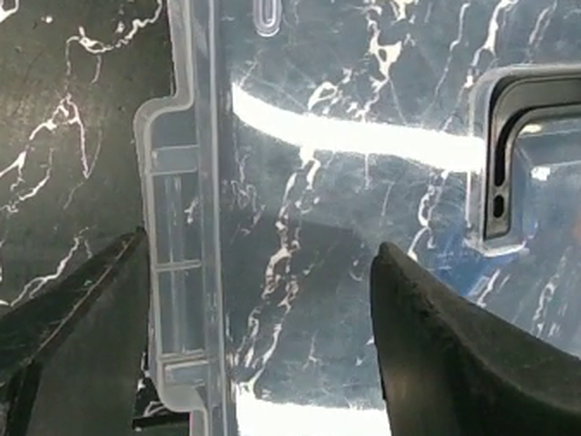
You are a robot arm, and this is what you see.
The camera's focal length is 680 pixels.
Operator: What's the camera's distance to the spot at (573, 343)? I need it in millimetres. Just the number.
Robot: 202
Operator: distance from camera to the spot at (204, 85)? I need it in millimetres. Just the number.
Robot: 132
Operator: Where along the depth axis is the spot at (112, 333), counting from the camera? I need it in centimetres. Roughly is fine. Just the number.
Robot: 11
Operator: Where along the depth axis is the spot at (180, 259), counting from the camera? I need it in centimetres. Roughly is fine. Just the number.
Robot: 14
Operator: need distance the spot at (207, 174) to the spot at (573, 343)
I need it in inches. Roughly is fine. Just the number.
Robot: 5
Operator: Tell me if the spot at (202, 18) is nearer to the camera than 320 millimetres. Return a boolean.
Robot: true
